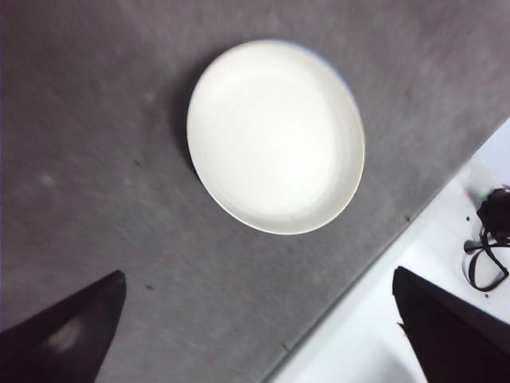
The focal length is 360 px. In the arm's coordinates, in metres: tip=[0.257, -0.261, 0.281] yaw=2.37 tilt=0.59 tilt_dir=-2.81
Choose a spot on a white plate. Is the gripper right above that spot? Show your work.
White plate: at (276, 137)
Spot straight below the gripper: (189, 259)
Offset right in the image ~ 0.090 m
Offset up in the image ~ 0.132 m
Image right, in the arm's axes = (cos(yaw), sin(yaw)) = (cos(2.37), sin(2.37)) = (-0.717, 0.697)
Image up, in the arm's axes = (-sin(yaw), cos(yaw)) = (-0.697, -0.717)
Move = offset right * image right + offset up * image up = 0.090 * (-0.717, 0.697) + 0.132 * (-0.697, -0.717) = (-0.157, -0.032) m
Target = tip + move = (0.257, -0.261) + (-0.157, -0.032) = (0.100, -0.293) m
Distance to move = sqrt((-0.157)**2 + (-0.032)**2) = 0.160 m
Lined up (within 0.02 m)? 0.160 >= 0.02, so no
